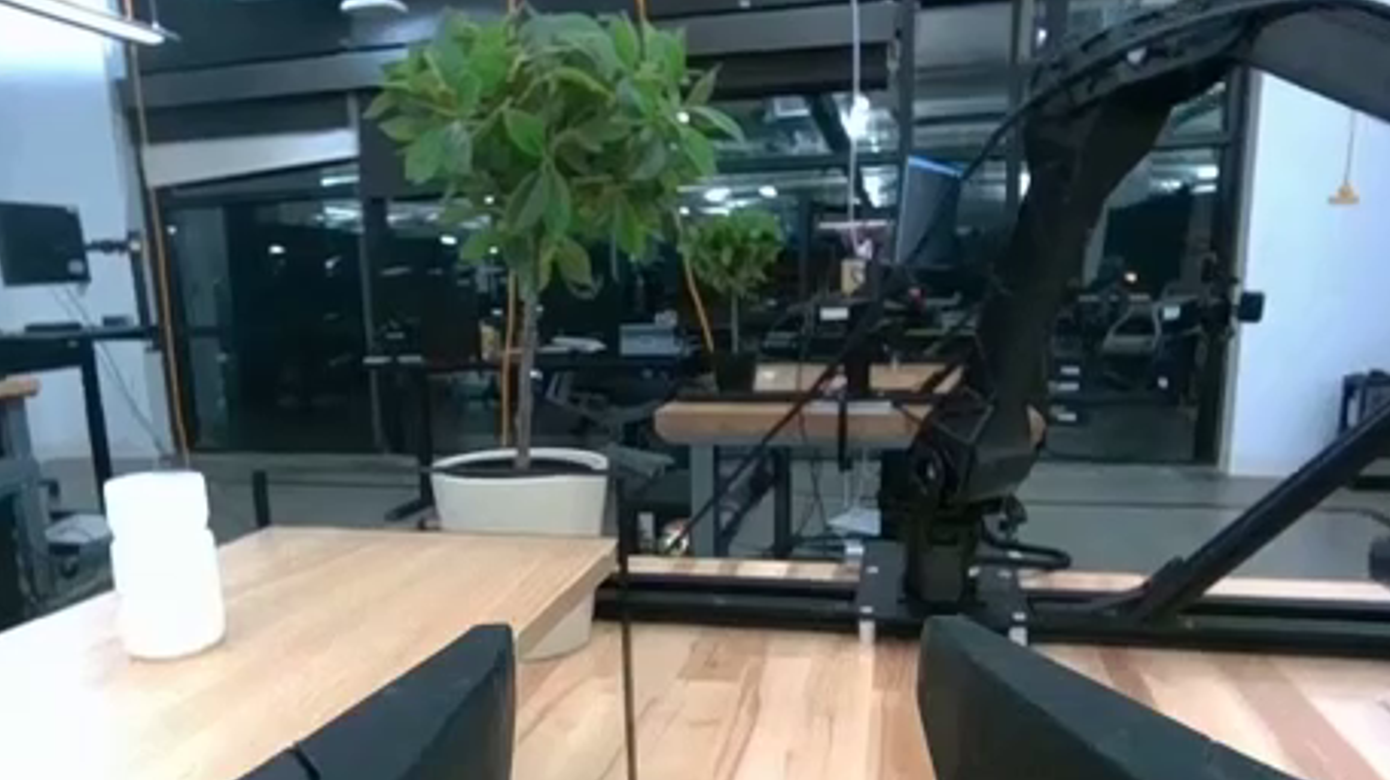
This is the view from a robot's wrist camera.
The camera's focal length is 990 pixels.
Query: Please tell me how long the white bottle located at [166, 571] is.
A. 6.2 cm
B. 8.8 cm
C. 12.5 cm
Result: A
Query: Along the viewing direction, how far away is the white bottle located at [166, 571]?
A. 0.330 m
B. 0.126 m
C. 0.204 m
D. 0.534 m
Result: A
